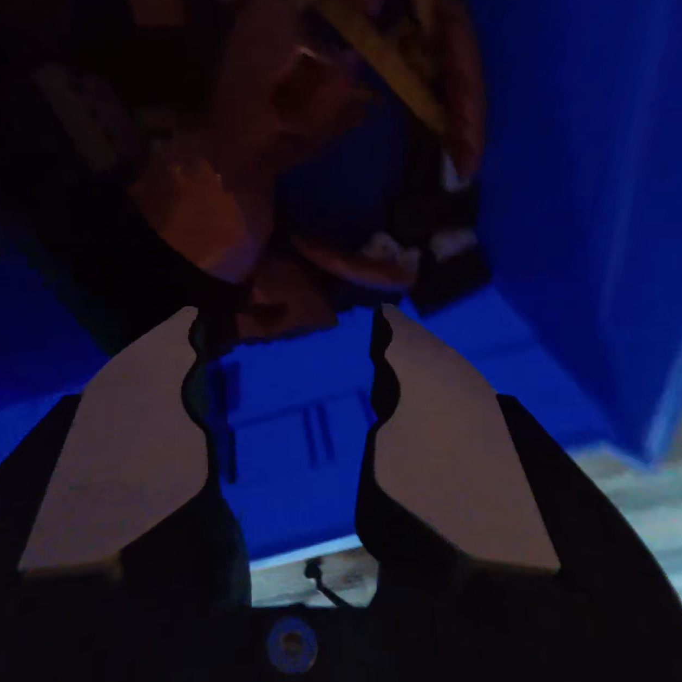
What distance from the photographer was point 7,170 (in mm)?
99

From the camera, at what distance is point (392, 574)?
61 millimetres

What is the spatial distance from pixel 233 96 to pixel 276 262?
0.06 metres

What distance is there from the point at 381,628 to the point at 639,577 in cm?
3.8

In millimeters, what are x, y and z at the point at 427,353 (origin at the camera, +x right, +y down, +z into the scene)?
(19, 3, 106)

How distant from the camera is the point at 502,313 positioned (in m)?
0.18

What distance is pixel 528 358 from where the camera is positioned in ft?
0.56

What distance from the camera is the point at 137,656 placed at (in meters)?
0.05

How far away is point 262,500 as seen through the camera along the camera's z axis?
150 mm

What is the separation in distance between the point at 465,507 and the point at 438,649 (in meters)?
0.02

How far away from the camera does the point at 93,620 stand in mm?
52

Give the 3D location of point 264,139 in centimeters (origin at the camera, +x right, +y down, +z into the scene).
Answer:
(-2.2, -5.6, 11.8)

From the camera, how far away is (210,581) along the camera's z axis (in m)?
0.10

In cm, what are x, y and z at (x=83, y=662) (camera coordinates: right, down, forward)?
(-2.9, 3.5, 4.5)

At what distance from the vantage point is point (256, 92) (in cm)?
11.3
